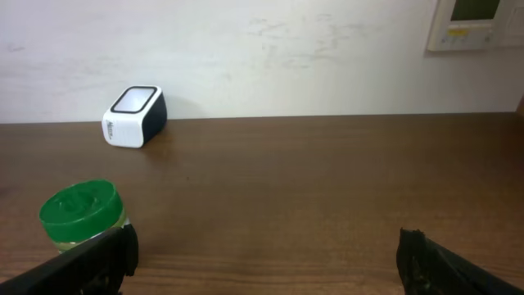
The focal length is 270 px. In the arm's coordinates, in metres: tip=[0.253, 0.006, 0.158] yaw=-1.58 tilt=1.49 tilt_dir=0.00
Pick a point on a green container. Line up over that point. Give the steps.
Green container: at (83, 211)
Where the gripper would land: below the picture
Gap right in the picture ≈ -0.168 m
Gap up in the picture ≈ 0.114 m
Picture right, in the arm's axes = (cos(yaw), sin(yaw)) = (cos(-1.58), sin(-1.58)) = (-0.009, -1.000)
Picture up, in the arm's axes = (-sin(yaw), cos(yaw)) = (1.000, -0.009)
Move = gap right × picture right + gap up × picture up = -0.168 × (-0.009, -1.000) + 0.114 × (1.000, -0.009) = (0.116, 0.167) m
Goal = tip + move = (0.253, 0.006) + (0.116, 0.167) = (0.369, 0.173) m
Distance to move = √(0.116² + 0.167²) = 0.203 m
Lined up before the move (within 0.02 m)? 0.203 ≥ 0.02, so no
